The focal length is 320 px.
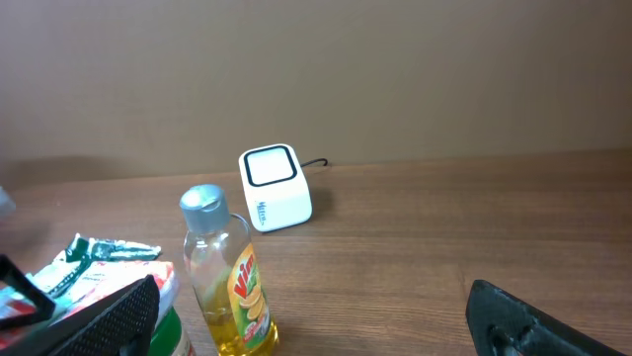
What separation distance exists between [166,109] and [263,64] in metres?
0.23

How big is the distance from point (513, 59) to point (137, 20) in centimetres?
65.1

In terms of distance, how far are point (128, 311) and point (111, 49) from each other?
2.260ft

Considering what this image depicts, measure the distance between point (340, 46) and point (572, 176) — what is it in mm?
417

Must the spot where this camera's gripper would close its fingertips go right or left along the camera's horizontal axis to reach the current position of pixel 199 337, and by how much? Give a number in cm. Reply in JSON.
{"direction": "left", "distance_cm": 11.1}

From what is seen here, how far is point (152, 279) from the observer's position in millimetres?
93

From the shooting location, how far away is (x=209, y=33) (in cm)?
56.6

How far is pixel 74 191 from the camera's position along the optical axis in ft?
2.35

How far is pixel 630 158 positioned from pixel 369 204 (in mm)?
427

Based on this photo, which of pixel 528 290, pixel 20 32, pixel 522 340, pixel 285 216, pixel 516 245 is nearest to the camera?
pixel 522 340

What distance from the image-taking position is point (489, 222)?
41.1 cm

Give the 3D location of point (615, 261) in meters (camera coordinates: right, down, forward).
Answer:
(0.313, 0.087, 0.328)

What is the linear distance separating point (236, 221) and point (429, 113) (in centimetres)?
44.4

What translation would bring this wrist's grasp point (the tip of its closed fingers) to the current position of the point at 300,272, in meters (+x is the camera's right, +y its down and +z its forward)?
(-0.014, 0.078, 0.285)

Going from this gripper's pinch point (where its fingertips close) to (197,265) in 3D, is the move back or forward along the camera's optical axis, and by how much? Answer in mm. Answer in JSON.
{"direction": "forward", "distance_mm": 137}

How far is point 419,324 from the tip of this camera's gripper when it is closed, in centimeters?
24.4

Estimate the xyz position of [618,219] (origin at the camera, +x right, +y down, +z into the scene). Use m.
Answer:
(0.372, 0.051, 0.386)

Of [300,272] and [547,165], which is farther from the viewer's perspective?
[547,165]

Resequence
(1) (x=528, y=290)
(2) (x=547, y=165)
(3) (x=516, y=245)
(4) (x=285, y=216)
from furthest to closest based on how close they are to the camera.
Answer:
(2) (x=547, y=165) → (4) (x=285, y=216) → (3) (x=516, y=245) → (1) (x=528, y=290)

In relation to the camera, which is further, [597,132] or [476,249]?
[597,132]

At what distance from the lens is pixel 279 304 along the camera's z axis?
339mm

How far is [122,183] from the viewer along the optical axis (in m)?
0.72

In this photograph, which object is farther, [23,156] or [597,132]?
[23,156]

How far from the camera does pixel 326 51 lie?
1.802 ft

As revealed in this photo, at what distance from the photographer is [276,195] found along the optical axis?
448mm

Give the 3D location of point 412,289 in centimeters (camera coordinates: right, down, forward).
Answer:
(10.4, 11.7, 33.3)

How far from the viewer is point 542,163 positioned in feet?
1.75
